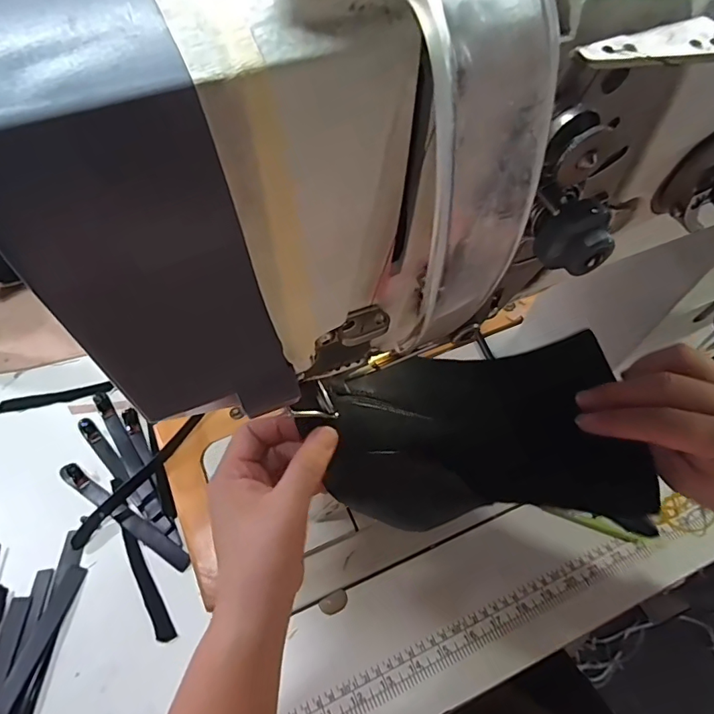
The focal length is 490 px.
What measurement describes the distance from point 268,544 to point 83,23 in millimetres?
239

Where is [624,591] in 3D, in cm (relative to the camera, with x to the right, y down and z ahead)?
(23.0, 20.2, 41.4)

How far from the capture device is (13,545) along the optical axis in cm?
45.3

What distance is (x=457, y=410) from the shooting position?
0.336 m

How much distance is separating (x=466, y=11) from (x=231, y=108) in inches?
1.92

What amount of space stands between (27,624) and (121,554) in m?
0.086

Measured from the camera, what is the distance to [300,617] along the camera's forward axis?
40.6 centimetres

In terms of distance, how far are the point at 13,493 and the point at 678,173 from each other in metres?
0.593

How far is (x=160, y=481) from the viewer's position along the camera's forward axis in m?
0.477

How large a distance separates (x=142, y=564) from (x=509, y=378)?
36.2 centimetres

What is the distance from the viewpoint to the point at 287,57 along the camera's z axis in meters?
0.102

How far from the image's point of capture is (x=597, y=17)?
12.3 cm

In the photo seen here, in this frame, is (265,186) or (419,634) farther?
(419,634)

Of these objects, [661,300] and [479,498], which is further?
[661,300]

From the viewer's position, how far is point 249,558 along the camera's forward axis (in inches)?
10.36

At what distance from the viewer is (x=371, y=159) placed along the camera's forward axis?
0.127 m

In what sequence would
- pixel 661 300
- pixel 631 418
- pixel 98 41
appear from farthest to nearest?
pixel 661 300 > pixel 631 418 > pixel 98 41

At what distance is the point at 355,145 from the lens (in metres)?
0.122

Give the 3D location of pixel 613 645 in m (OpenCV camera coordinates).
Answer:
(0.528, 0.597, 0.989)

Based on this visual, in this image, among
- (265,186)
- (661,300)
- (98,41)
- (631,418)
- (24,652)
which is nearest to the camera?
(98,41)

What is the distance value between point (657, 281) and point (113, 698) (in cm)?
51.7

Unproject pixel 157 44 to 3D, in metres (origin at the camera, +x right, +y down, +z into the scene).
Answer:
(-0.039, -0.061, 0.098)

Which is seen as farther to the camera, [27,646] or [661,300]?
[27,646]
